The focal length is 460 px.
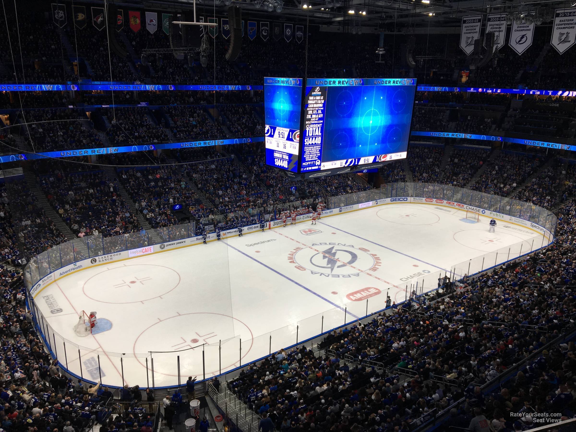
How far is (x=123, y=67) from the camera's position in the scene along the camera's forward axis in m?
32.4

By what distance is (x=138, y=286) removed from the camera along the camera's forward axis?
2108cm

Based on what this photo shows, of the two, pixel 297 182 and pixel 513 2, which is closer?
pixel 513 2

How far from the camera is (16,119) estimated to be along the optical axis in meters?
27.0

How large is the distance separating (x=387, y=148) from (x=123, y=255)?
14.9 m

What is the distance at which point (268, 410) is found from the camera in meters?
10.8

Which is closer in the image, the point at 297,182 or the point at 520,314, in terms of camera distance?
the point at 520,314

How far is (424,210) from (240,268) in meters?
17.4

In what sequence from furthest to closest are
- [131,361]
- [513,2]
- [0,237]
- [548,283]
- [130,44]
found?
[130,44], [513,2], [0,237], [548,283], [131,361]

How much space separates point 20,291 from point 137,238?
23.1ft

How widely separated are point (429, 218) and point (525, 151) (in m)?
13.1

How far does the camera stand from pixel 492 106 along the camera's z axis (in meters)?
41.2

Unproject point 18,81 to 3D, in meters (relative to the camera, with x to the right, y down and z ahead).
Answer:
(-15.26, -7.63, 25.97)

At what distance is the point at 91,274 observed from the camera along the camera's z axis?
22.3 metres

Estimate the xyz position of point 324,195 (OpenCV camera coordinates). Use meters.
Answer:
(2.72, -1.51, 34.56)

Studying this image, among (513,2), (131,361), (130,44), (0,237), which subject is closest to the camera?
(131,361)

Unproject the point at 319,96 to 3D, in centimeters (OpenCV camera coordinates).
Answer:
(136, -519, 1997)

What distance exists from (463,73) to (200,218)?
30.4 m

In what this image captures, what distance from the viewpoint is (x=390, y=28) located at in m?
44.2

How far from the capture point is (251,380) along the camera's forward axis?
507 inches

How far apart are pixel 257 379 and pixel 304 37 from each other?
3251 centimetres

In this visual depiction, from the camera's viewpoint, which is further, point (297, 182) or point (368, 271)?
point (297, 182)

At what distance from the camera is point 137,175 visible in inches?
1204
